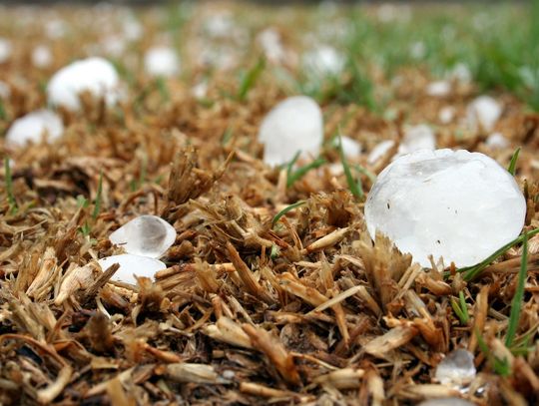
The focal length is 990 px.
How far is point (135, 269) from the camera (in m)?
0.275
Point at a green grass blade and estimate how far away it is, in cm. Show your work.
Location: (518, 295)
Edges: (509, 347), (527, 233)
Size in pixels = √((527 - 509)² + (347 - 233)²) = 115 px
Physical size ≈ 2.7 cm
Depth = focal length · physical size / size in pixels = 990 · 2.7 / 115 = 23.2 cm
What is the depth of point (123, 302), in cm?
26.4
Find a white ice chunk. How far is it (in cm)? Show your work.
Location: (445, 205)
Edges: (367, 202), (525, 211)
Size in pixels = √((525 - 367)² + (211 - 202)²) = 158 px
Physical size ≈ 4.1 cm
Depth = focal length · physical size / size in pixels = 990 · 4.1 / 158 = 25.7 cm
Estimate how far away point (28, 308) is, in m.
0.253
